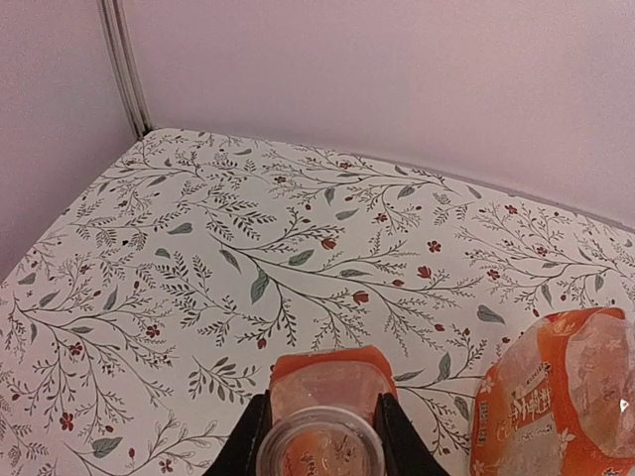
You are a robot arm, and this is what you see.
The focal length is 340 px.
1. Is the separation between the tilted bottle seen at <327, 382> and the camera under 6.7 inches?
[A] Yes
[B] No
[A] Yes
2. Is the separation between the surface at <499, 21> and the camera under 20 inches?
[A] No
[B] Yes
[B] Yes
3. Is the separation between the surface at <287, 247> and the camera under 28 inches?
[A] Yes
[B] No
[A] Yes
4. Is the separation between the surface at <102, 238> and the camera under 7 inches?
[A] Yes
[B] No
[B] No
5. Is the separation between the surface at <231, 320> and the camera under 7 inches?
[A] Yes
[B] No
[B] No
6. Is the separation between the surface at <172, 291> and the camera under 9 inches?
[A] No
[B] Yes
[A] No
